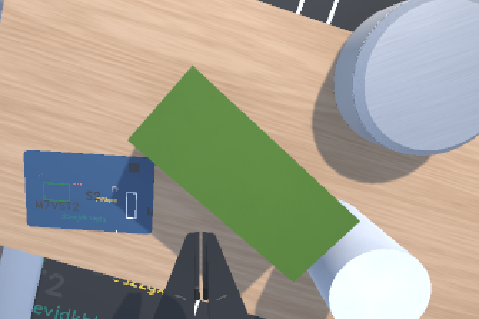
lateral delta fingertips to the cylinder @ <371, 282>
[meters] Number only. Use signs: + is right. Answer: 0.084
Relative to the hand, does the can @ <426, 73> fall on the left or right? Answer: right
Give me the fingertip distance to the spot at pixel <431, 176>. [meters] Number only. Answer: 0.189
